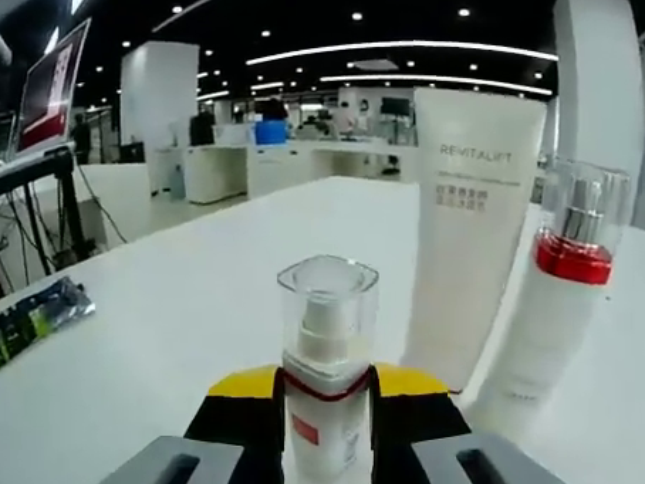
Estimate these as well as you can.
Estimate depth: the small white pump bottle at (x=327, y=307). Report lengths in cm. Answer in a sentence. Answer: Relative to the camera, the small white pump bottle at (x=327, y=307) sits at a depth of 8.9 centimetres.
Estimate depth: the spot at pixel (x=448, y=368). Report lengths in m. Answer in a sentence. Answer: Looking through the camera, the spot at pixel (x=448, y=368) is about 0.140 metres away.
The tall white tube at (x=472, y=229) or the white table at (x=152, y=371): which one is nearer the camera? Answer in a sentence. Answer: Of the tall white tube at (x=472, y=229) and the white table at (x=152, y=371), the shallower in depth is the tall white tube.
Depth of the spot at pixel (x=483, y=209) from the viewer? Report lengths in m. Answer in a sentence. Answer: The camera is separated from the spot at pixel (x=483, y=209) by 0.112 metres.
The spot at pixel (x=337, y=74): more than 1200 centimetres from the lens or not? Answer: No.
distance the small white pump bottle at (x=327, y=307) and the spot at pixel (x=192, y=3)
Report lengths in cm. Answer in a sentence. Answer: Measured in 3D, the distance from the small white pump bottle at (x=327, y=307) to the spot at pixel (x=192, y=3) is 427.6 centimetres.
